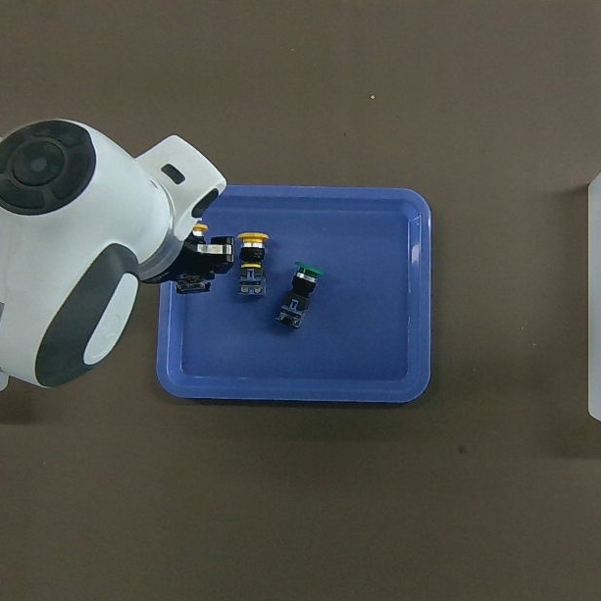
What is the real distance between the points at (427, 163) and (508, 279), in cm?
18.3
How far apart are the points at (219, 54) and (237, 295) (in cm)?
32.1
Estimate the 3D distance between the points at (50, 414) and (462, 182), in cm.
59.8
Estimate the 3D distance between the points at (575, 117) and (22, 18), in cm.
74.2
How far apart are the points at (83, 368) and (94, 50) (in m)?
0.574
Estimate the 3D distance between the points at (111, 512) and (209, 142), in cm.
48.1
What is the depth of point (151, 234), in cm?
52.5
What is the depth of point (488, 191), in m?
0.871
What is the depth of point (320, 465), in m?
0.836
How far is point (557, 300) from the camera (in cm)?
85.0
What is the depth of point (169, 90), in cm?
88.5
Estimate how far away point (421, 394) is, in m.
0.826
